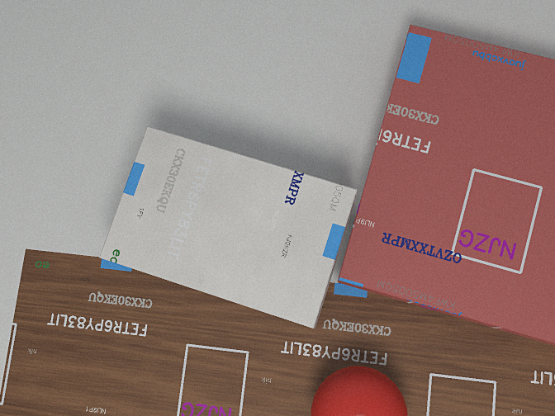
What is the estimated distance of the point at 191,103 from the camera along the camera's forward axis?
0.548 m

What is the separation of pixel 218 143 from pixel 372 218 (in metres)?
0.141

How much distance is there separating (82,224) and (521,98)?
13.89 inches

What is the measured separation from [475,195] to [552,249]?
0.214ft

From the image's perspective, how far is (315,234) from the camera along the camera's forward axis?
45.8cm

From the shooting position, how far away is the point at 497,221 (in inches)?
18.91

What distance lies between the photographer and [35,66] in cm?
56.4

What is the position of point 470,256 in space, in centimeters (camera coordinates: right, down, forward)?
(13.8, 3.5, 47.8)

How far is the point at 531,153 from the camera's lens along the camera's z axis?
1.596 ft

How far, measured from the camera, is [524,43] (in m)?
0.534

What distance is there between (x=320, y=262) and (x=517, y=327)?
0.482 ft

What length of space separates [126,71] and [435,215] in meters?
0.277

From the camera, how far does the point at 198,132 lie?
54.3cm

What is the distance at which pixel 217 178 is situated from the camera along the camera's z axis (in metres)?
0.470

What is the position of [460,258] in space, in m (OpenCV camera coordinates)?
(0.131, 0.036, 0.478)

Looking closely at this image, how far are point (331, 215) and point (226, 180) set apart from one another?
0.077 metres

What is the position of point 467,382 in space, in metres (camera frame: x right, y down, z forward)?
(0.141, 0.129, 0.494)

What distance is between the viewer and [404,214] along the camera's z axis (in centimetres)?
48.6
